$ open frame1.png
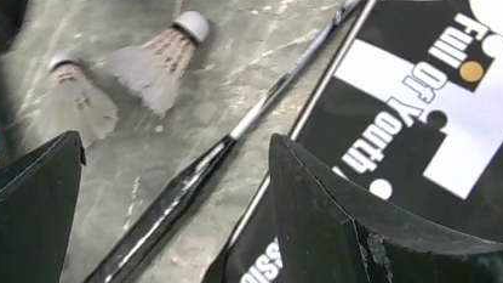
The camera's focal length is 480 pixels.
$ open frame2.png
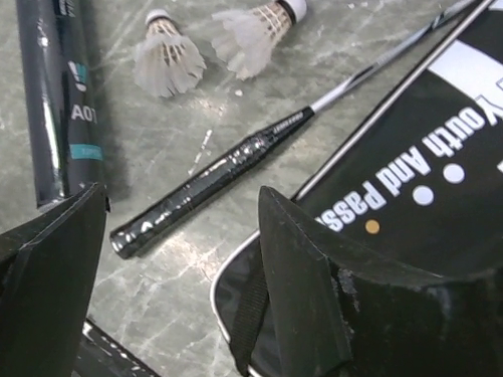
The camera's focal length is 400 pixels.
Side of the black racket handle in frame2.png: left.
